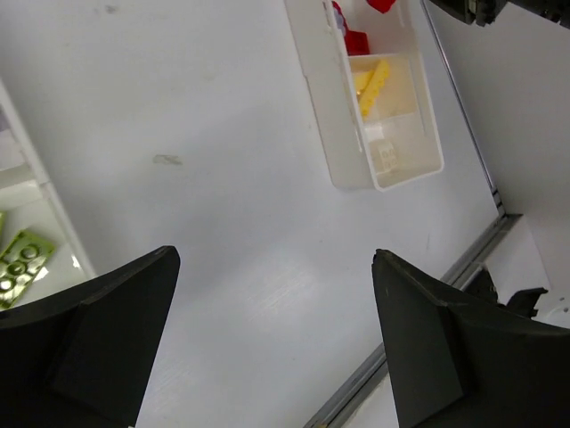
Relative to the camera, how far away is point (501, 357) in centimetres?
5.7

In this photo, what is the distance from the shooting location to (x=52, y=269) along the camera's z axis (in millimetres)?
330

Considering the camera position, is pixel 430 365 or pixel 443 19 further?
pixel 443 19

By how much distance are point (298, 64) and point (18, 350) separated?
49.2cm

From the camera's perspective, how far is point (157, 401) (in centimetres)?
37.4

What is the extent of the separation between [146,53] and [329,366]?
1.509 feet

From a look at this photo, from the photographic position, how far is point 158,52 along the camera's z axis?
392 mm

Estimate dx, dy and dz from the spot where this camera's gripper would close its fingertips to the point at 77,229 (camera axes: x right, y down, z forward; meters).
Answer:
(-0.199, -0.004, 0.195)

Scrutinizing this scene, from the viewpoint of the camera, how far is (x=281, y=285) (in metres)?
0.458

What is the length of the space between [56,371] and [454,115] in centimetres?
73.8

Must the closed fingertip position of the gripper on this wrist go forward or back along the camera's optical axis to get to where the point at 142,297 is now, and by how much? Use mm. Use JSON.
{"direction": "back", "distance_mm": 34}

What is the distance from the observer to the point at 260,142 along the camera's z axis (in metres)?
0.453

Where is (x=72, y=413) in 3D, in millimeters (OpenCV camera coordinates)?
(-50, 46, 81)

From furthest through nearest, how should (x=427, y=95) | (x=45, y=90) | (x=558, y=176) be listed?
1. (x=558, y=176)
2. (x=427, y=95)
3. (x=45, y=90)

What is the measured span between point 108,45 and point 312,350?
1.448 feet

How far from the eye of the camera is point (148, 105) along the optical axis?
385mm

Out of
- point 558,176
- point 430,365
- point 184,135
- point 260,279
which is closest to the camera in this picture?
point 430,365

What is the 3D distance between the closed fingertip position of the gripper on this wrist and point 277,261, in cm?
31.0

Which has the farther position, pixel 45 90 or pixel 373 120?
pixel 373 120

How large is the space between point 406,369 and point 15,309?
0.339 ft

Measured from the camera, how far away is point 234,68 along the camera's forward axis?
0.439 metres

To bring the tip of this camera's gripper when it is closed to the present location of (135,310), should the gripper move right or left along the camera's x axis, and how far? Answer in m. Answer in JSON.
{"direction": "left", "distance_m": 0.041}

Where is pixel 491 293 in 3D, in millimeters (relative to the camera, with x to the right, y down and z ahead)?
(401, 149, 675)

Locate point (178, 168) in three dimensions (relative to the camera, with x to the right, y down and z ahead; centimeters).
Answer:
(-12.1, -5.5, 39.8)

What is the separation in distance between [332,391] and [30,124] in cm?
48.3

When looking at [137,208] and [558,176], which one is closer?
[137,208]

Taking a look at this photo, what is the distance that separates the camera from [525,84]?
2.068 ft
